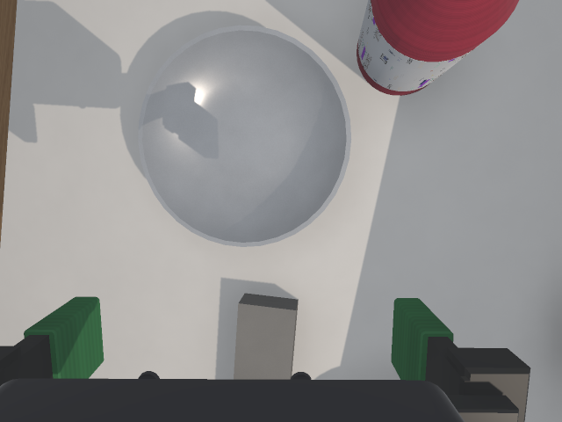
How far back from the lens is the block at <265, 338>? Reply in plain English.
Looks like 259 millimeters.
Tell me the distance from the viewpoint to the bottle at <422, 39>. Reply in plain English.
Depth: 150 millimeters.
Tell me the distance from the camera to pixel <4, 70>. Reply in plain English.
It's about 1132 millimeters away.
For this photo, is pixel <539, 33> or pixel <3, 134> closer to the camera? Reply in plain English.
Pixel <539, 33> is closer.
